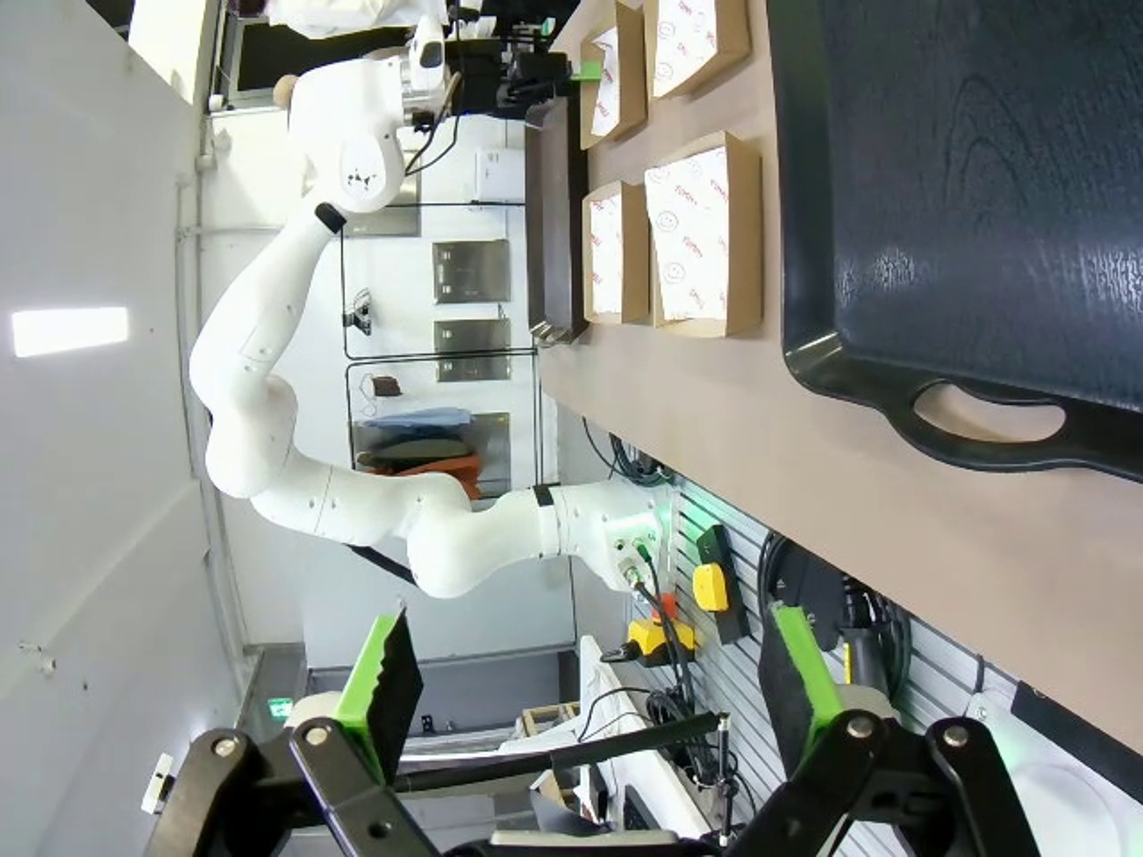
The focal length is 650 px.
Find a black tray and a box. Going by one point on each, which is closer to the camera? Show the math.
Black tray: at (961, 134), depth ~ 23.2 cm
Box: at (633, 302), depth ~ 62.1 cm
Compare the depths: 23.2 < 62.1
Closer to the camera: black tray
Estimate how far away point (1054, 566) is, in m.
0.21
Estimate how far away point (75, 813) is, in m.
1.67
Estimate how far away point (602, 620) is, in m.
3.93
